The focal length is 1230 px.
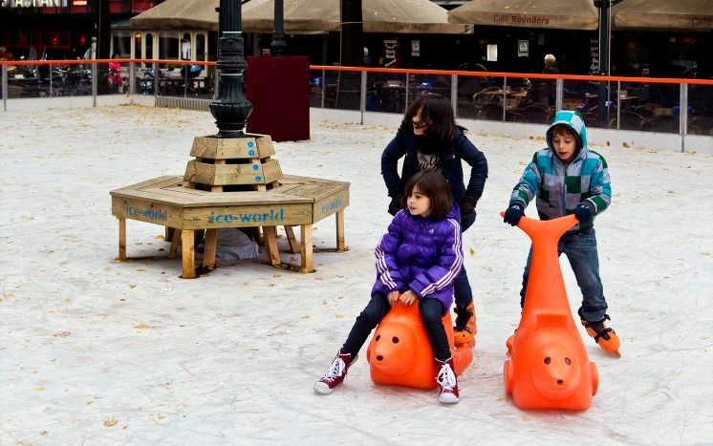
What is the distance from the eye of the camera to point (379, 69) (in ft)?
70.9

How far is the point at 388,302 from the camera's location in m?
5.98

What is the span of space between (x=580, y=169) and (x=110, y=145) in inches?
494

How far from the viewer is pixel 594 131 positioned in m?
18.8

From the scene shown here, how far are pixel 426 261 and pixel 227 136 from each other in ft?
12.4

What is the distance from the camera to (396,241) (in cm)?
613

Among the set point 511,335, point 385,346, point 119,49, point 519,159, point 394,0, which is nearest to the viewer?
point 385,346

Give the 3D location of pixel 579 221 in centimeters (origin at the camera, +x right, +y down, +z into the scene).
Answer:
(110, -1, 606)

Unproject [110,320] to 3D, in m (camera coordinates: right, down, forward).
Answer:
(-1.49, 0.59, 7.45)

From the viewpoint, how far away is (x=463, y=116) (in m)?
20.6

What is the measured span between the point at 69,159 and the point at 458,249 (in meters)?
10.9

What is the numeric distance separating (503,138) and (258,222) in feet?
38.2

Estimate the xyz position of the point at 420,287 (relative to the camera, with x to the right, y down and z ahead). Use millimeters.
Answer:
(305, 312, 5914)

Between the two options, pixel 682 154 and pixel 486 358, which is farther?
pixel 682 154

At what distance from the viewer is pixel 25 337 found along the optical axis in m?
7.00

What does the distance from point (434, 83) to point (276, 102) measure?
335 centimetres

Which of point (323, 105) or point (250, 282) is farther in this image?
point (323, 105)

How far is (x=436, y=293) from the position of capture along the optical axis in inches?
234

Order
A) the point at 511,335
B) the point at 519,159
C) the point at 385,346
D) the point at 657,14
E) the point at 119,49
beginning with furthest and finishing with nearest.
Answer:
1. the point at 119,49
2. the point at 657,14
3. the point at 519,159
4. the point at 511,335
5. the point at 385,346

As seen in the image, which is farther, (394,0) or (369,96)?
(394,0)

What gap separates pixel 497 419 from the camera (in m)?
5.59

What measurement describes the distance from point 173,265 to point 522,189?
11.8 ft

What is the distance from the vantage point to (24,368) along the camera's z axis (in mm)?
6371
